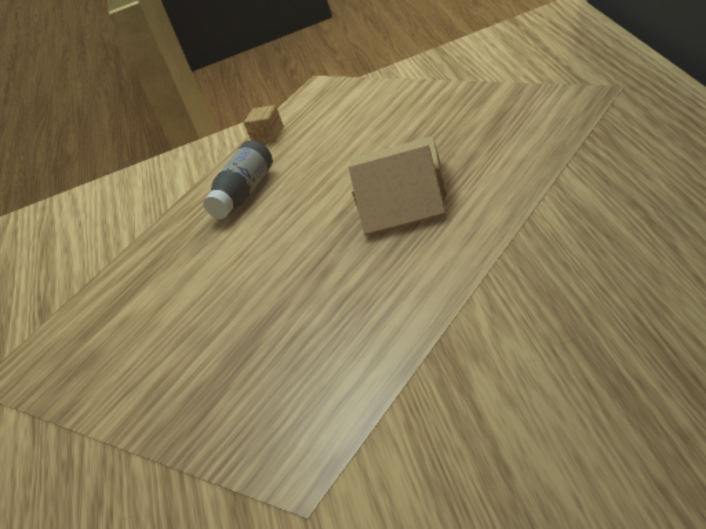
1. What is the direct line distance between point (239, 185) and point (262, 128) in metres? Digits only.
0.139
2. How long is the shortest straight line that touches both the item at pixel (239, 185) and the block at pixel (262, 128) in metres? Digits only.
0.060
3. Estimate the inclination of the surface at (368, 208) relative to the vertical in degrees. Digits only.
47
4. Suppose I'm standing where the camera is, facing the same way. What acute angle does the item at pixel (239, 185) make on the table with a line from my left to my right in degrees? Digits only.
67
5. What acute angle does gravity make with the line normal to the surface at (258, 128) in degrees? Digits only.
89
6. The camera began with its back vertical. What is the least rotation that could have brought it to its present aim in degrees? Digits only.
35
